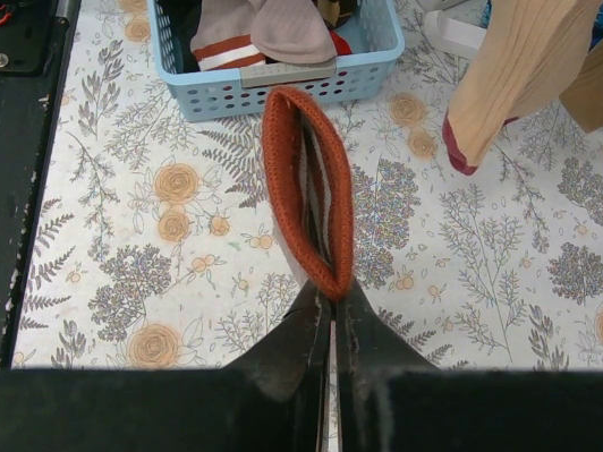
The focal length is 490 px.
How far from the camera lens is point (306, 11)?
16.48 inches

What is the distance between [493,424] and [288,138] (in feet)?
0.367

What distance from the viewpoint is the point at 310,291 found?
0.403 ft

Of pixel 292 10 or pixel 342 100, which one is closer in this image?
pixel 292 10

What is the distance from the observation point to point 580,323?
0.434 m

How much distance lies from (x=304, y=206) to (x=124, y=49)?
44.6cm

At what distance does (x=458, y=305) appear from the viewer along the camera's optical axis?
43.5 cm

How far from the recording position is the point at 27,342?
40.8 cm

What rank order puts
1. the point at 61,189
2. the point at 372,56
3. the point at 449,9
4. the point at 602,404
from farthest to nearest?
the point at 449,9
the point at 61,189
the point at 372,56
the point at 602,404

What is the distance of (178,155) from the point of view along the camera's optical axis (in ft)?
1.530

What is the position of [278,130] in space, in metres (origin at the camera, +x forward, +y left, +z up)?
(0.135, 0.006, 0.026)

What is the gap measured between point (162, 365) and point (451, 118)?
0.977 ft

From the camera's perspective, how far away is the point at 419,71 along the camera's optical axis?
51.1 cm

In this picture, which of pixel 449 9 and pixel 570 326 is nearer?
pixel 570 326

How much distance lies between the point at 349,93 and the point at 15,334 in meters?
0.359

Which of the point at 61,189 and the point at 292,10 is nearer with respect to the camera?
the point at 292,10

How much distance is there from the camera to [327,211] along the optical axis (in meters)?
0.129

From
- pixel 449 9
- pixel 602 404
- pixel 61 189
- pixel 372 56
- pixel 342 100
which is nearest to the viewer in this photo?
pixel 602 404

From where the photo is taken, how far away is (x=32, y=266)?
0.428m

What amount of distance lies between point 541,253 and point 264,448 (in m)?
0.472

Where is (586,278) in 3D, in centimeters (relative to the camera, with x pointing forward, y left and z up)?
(44.8, -27.3, -5.0)

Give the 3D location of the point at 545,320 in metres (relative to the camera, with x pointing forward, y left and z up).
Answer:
(0.434, -0.224, -0.086)

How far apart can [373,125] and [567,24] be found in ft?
0.818
